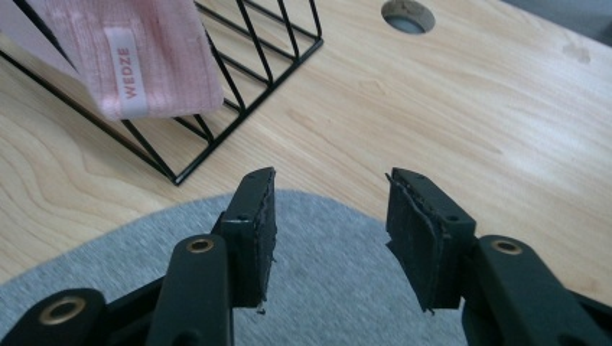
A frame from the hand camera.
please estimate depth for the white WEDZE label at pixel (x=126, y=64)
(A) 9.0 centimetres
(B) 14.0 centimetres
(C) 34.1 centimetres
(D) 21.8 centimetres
(B)

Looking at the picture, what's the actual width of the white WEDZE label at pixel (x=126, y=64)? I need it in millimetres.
10 millimetres

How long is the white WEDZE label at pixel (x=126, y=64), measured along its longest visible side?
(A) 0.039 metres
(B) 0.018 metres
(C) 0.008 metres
(A)

